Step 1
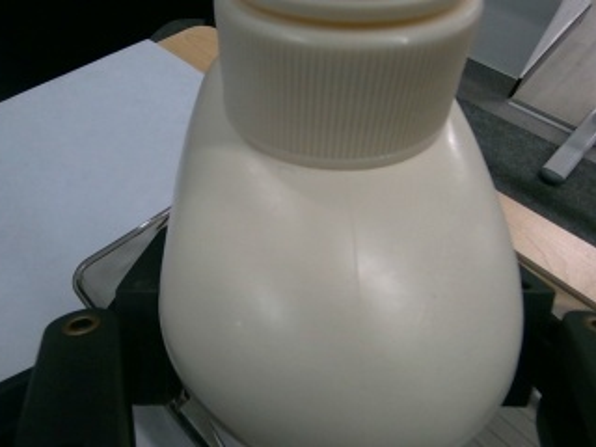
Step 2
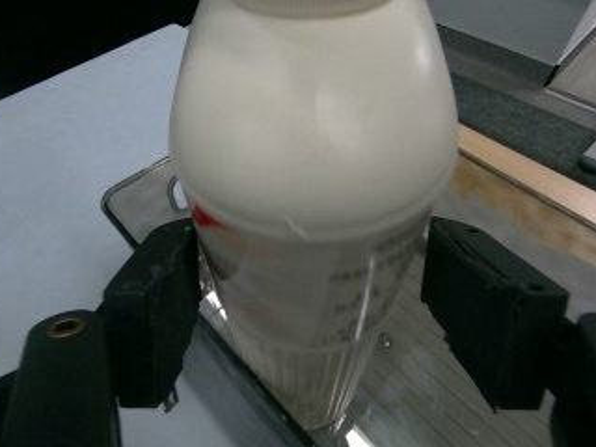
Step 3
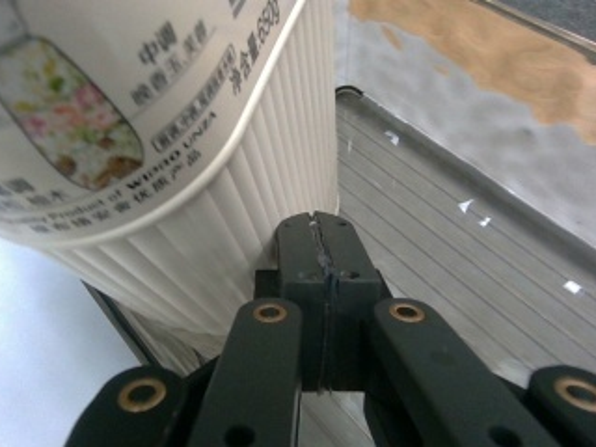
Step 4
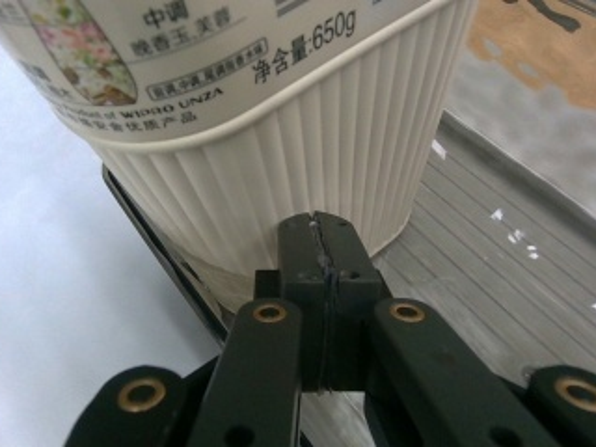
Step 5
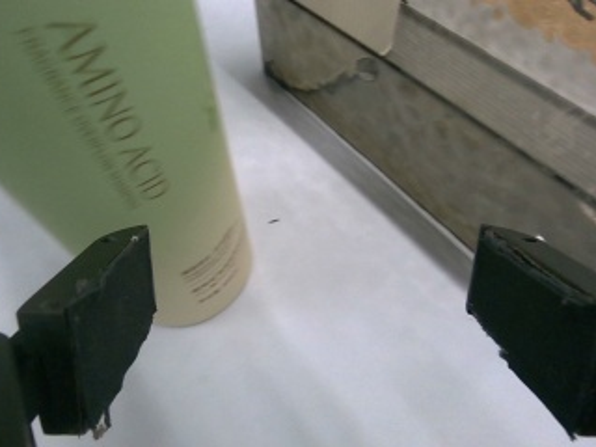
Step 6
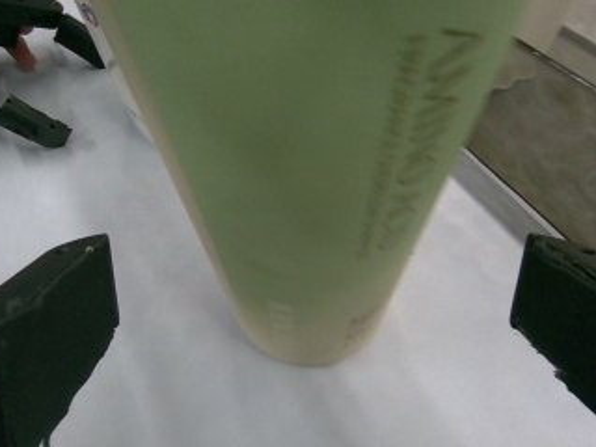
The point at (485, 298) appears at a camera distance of twenty-one centimetres.
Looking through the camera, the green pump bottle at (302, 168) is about seven centimetres away.
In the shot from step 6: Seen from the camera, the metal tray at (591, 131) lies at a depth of eighteen centimetres.
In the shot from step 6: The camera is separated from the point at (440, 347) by nineteen centimetres.
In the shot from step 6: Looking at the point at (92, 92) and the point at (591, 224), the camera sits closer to the point at (591, 224).
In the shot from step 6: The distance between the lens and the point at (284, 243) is nine centimetres.
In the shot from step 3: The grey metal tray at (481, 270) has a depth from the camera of seventeen centimetres.
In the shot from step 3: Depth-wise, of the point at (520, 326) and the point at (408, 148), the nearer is the point at (520, 326).
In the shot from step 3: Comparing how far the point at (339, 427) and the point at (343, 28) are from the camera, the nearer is the point at (339, 427).
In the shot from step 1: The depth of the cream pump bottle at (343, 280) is six centimetres.
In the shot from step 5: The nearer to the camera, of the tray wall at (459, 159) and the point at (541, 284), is the point at (541, 284).
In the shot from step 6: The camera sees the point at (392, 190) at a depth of eight centimetres.
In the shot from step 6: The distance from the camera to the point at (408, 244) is eleven centimetres.
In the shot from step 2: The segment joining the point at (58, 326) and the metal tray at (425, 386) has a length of nineteen centimetres.
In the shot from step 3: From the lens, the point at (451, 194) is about nineteen centimetres away.
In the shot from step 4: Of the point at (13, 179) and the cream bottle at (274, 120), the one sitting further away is the point at (13, 179).
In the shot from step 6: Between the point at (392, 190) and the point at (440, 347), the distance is fourteen centimetres.
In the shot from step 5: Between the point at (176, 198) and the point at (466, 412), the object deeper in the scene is the point at (466, 412).
